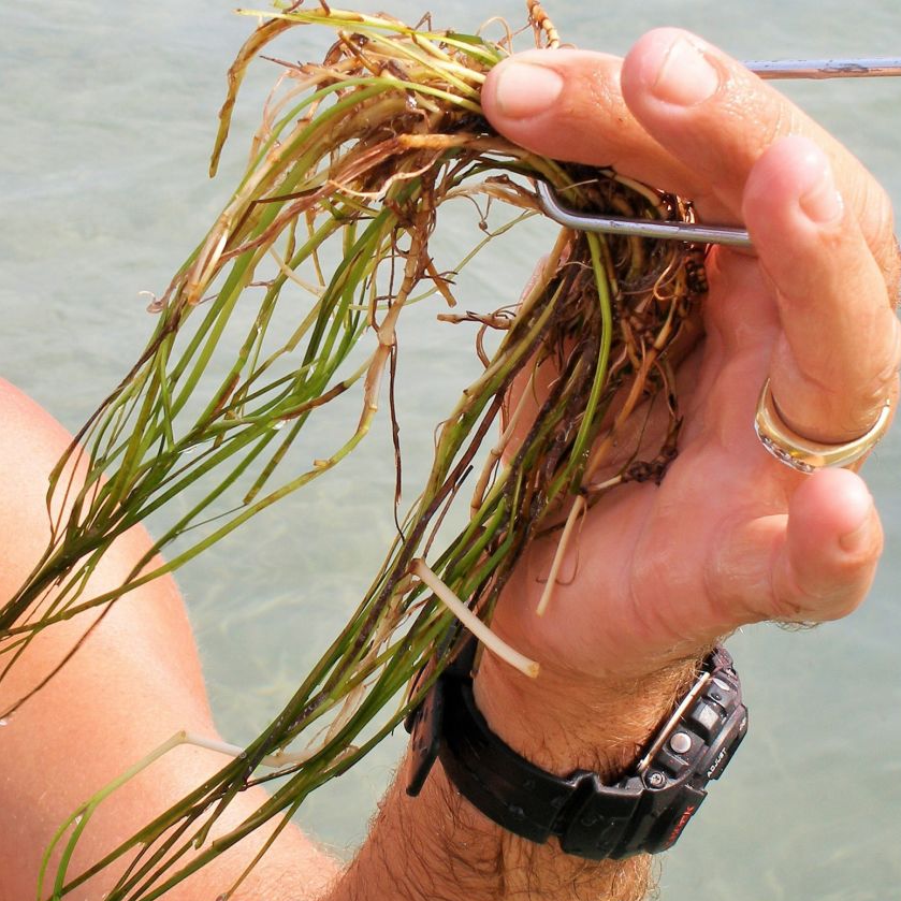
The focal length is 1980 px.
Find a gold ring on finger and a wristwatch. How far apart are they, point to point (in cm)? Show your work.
Gold ring on finger: pixel (810, 448), depth ≈ 36.0 cm
Wristwatch: pixel (583, 791), depth ≈ 45.1 cm
Difference in the image plane ≈ 8.3 cm
Depth difference = 45.1 − 36.0 = 9.1 cm
Total distance = √(difference in the image plane² + depth difference²) = √(8.3² + 9.1²) = 12.3 cm
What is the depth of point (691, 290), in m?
0.402
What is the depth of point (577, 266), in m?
0.412
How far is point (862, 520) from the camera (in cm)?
34.0
